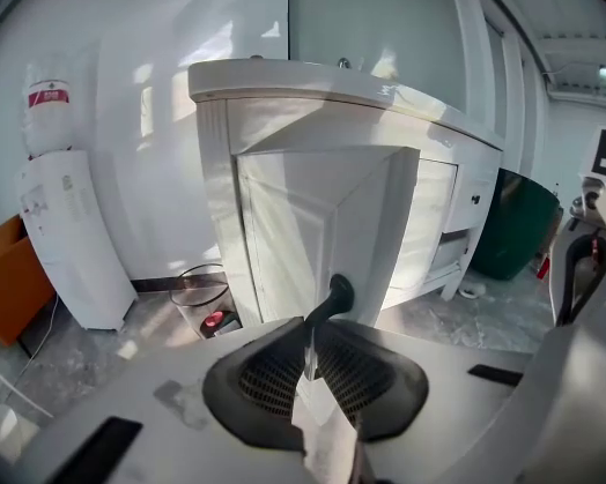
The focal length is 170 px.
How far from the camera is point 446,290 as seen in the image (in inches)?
29.21

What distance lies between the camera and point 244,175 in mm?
265

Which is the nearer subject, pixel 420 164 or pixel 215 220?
pixel 215 220

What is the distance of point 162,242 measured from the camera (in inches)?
28.88

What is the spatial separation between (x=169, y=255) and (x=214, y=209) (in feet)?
2.385

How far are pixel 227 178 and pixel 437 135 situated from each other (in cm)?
49.1

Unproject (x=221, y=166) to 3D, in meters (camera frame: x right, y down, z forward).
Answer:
(-0.137, -0.125, 0.263)

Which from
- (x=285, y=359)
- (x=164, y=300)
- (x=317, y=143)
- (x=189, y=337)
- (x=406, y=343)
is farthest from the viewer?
(x=164, y=300)

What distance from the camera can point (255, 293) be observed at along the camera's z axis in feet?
1.312

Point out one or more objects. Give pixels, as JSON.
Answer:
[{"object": "green bin", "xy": [524, 222]}, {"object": "water dispenser", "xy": [67, 238]}, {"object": "door panel", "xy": [326, 217]}]

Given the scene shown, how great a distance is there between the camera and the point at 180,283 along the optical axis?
33.90 inches

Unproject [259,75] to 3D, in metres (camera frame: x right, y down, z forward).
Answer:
(-0.063, -0.236, 0.185)

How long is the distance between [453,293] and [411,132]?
0.868 m

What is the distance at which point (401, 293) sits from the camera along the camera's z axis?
57.4 centimetres

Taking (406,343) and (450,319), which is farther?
(450,319)

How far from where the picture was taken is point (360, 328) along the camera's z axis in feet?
0.285

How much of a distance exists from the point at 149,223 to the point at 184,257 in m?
0.238

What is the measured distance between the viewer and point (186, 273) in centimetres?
84.2
